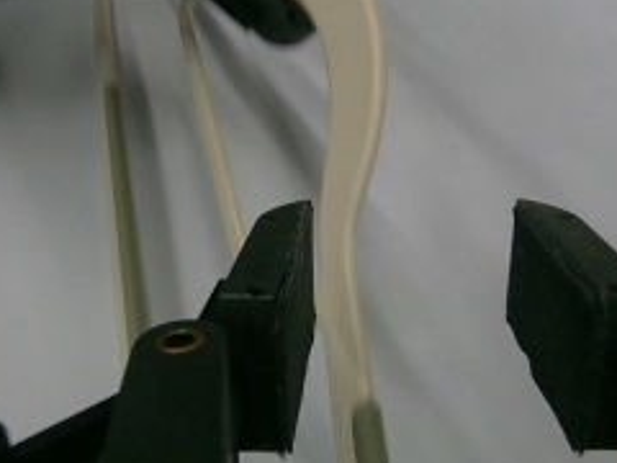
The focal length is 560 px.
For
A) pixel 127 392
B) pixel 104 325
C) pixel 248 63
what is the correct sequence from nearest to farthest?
pixel 127 392
pixel 104 325
pixel 248 63

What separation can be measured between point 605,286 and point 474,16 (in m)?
0.21

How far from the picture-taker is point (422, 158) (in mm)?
209

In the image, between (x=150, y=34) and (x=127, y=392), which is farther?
(x=150, y=34)

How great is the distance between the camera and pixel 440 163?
206 millimetres

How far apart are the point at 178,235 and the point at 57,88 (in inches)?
4.36

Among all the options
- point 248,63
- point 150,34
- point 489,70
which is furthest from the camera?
point 150,34

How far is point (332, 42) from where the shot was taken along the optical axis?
0.515 ft

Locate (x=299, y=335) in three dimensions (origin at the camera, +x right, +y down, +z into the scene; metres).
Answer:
(-0.001, 0.016, 0.086)

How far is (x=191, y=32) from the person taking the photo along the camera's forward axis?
0.27 metres

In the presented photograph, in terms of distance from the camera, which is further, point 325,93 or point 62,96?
point 62,96

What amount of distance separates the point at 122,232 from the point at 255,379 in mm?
152

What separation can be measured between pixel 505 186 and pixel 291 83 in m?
0.10

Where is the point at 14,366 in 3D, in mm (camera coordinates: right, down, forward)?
(-95, 44, 193)

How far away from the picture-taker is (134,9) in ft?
0.95

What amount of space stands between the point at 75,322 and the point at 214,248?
0.05 metres

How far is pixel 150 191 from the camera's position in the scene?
22.3 cm

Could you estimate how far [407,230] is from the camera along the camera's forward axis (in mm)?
193

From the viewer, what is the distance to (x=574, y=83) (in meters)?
0.22

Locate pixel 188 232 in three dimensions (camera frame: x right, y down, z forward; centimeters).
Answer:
(-4.3, 0.0, 21.0)

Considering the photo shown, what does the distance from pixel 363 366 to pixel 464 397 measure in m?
0.03

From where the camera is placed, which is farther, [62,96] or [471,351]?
[62,96]

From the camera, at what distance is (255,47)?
0.26 m
